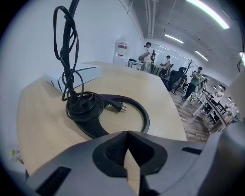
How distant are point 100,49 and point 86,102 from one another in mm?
1165

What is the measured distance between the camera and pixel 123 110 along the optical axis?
17.3cm

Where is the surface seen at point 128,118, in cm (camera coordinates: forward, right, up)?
(15.3, 1.6, -5.5)

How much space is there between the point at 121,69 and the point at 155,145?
660mm

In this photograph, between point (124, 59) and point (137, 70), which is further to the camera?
point (124, 59)

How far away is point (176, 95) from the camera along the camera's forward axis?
224.1cm

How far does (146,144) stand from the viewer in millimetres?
62

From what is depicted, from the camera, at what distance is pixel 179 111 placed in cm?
138.4

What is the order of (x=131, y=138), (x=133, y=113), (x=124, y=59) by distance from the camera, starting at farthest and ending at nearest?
(x=124, y=59) > (x=133, y=113) > (x=131, y=138)

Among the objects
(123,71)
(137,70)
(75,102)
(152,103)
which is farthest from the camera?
(137,70)

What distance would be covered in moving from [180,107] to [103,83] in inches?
96.33

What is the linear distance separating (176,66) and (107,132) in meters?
5.40

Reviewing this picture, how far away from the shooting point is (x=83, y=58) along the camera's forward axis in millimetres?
685

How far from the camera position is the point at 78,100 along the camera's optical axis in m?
0.14

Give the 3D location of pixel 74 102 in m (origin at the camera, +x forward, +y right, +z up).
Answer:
(0.129, -0.118, -0.009)

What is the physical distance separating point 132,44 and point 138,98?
278.8cm

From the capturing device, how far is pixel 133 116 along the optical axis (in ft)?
0.53

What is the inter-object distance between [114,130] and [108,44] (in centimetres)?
142.2

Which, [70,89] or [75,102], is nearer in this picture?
[70,89]

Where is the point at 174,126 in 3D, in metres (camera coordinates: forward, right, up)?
(0.144, 0.163, -0.091)

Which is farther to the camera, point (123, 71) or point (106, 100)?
point (123, 71)

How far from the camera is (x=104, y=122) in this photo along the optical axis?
0.14m

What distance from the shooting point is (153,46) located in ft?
10.09
